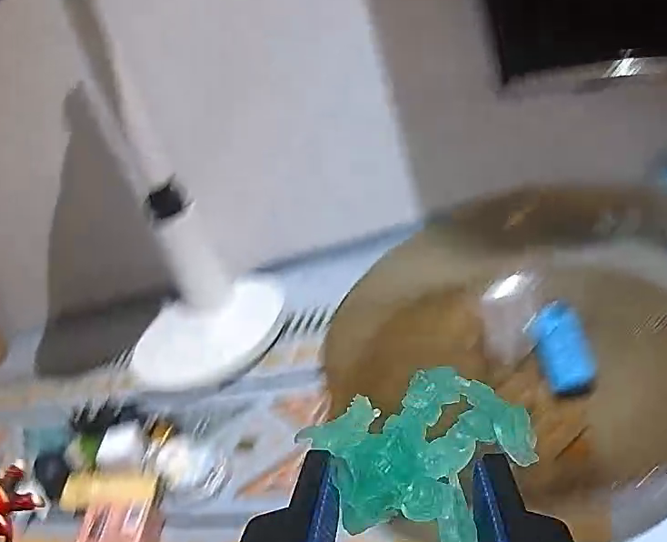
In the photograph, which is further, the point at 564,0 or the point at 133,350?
the point at 133,350

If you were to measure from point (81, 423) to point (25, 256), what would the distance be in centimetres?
33.9

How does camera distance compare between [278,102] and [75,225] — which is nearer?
[278,102]

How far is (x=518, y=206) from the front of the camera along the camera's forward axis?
0.386 metres

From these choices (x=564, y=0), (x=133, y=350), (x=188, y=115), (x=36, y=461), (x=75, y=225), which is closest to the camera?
(x=564, y=0)

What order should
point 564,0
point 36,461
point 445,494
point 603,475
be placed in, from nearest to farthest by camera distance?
point 445,494
point 603,475
point 564,0
point 36,461

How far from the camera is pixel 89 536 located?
31.7 centimetres

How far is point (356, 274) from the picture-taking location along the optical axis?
0.524 meters

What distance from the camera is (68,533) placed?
354mm

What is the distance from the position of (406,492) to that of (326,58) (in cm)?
41.8

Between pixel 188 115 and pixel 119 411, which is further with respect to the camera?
pixel 188 115

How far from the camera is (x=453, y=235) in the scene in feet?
1.302

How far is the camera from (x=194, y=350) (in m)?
0.480

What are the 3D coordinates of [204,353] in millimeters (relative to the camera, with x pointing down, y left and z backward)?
(69, 112, -471)

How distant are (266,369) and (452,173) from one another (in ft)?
0.777

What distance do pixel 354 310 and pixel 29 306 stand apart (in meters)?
0.545

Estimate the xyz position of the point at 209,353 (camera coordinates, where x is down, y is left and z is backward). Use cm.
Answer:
(6.8, 10.7, -46.8)

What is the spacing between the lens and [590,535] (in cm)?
23.1

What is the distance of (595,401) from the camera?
0.301 metres

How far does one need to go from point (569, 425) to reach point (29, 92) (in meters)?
0.594

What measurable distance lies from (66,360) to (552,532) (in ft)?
2.040

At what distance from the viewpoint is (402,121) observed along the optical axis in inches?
18.83

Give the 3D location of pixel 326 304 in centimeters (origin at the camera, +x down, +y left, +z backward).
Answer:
(3.0, 0.6, -50.3)
